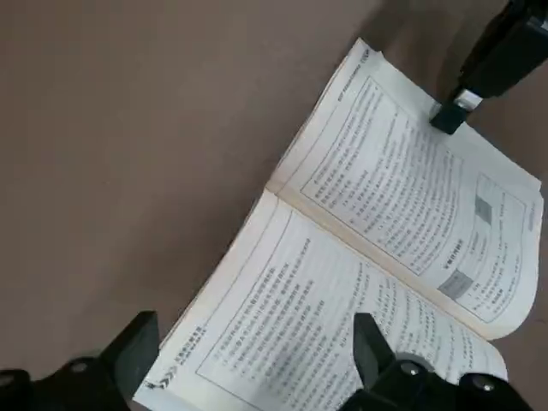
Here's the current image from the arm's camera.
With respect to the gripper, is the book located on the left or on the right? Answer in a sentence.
To grasp the book, the jaws have to slide right.

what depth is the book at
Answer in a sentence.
The book sits 25.2 cm from the camera.

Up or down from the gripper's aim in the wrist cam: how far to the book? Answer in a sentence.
To line the gripper up with the book in its own frame, it must move 3.2 cm up.

